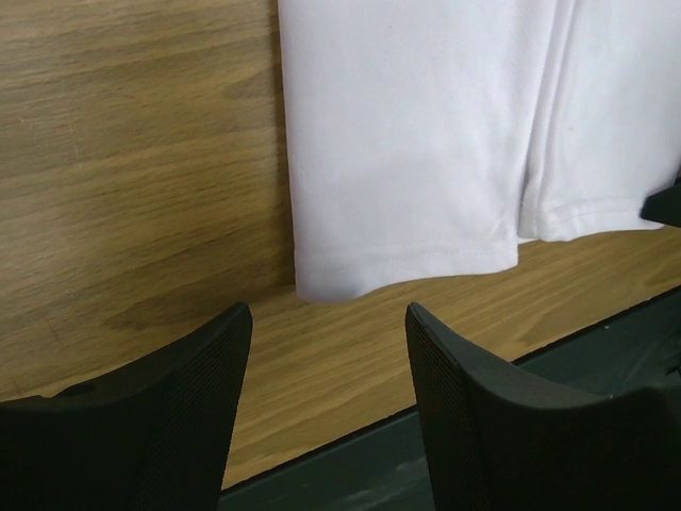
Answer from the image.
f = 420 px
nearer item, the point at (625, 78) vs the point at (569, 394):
the point at (569, 394)
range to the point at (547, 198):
19.5 cm
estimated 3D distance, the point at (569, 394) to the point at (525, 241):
15.2 cm
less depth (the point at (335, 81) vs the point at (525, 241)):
the point at (335, 81)
